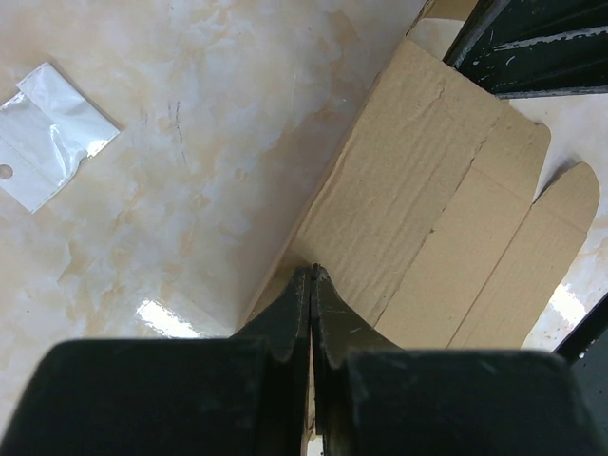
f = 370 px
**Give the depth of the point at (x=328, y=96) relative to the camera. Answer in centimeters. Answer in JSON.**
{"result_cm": 22.7}

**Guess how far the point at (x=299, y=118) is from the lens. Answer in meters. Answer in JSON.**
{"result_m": 0.227}

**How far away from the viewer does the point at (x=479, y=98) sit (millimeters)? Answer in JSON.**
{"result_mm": 139}

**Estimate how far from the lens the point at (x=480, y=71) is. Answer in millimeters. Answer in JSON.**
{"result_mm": 151}

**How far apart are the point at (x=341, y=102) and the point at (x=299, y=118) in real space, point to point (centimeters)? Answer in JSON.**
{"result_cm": 2.8}

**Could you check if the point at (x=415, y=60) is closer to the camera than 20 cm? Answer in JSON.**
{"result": true}

